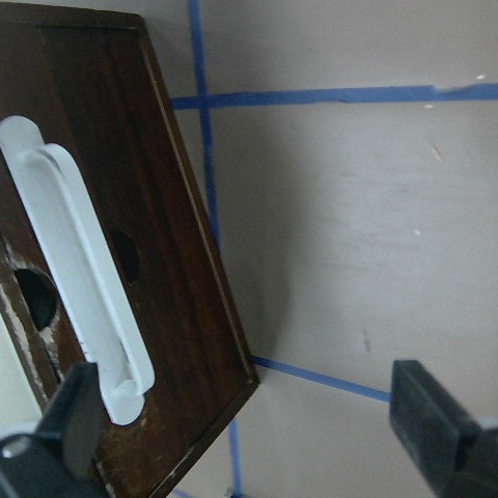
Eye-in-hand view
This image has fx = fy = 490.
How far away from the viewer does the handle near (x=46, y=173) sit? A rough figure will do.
Relative to the camera, the handle near (x=46, y=173) sits at a depth of 28 cm.
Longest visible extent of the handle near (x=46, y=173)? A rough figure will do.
The longest visible dimension of the handle near (x=46, y=173) is 21 cm.
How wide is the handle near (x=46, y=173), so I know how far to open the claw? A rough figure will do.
To grasp the handle near (x=46, y=173), the gripper must open about 4 cm.
